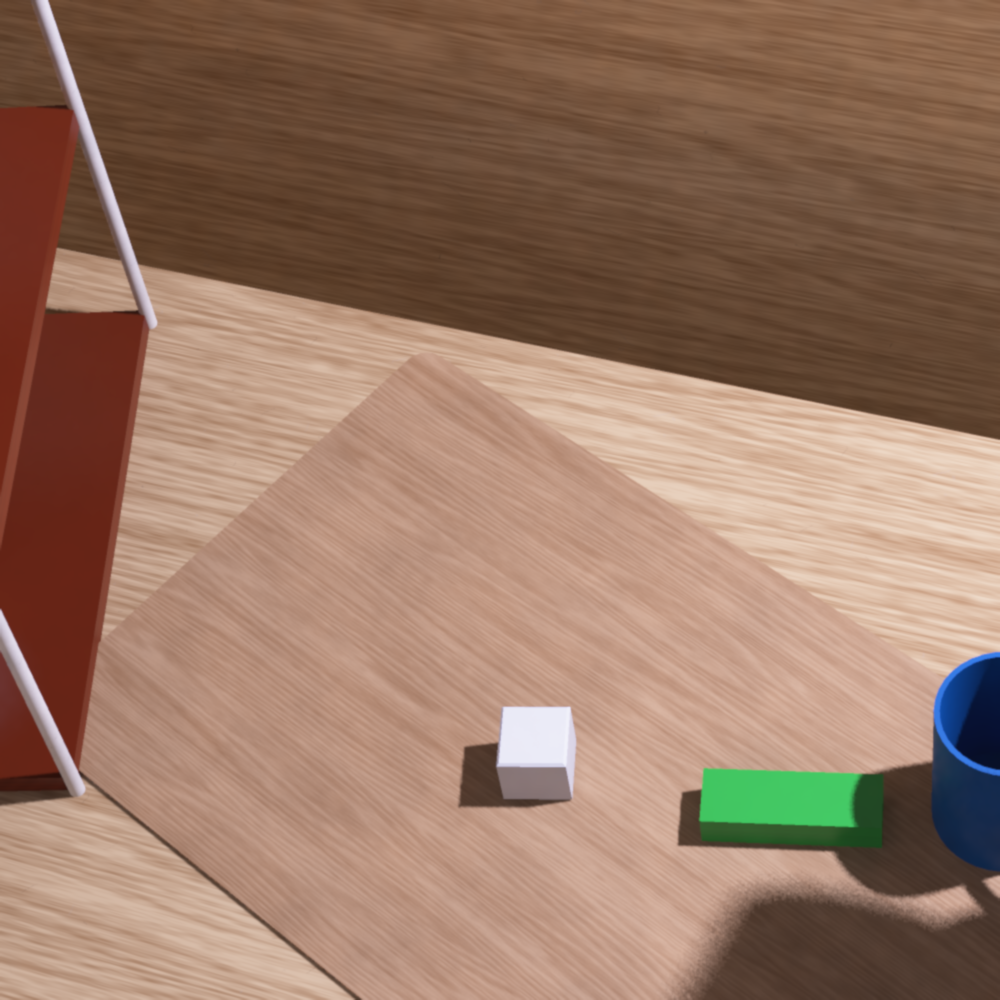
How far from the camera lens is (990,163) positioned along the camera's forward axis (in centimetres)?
164.6

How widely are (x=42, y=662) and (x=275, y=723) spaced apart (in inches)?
5.67

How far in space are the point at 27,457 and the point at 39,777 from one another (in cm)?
23.0

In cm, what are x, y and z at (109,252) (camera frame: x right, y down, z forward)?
(-29.8, -18.9, 205.4)

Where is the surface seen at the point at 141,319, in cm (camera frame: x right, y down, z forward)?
(-22.6, -11.4, 169.9)

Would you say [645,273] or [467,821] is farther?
[645,273]

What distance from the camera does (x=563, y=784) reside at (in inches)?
57.29

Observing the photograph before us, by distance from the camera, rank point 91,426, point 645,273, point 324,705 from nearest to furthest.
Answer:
1. point 324,705
2. point 91,426
3. point 645,273

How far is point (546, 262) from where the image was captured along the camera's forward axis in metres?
1.877

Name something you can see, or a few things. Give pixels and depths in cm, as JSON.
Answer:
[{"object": "block", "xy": [792, 807], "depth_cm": 142.6}]

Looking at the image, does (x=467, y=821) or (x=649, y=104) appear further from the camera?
(x=649, y=104)

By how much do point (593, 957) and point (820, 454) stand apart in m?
0.351

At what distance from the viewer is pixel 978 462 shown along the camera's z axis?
5.166 feet

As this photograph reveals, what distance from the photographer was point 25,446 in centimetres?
164.9

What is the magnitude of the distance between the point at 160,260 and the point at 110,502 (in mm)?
462

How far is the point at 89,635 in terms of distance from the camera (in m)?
1.559

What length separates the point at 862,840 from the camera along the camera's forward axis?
1.425 metres

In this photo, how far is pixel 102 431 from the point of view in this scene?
5.408ft
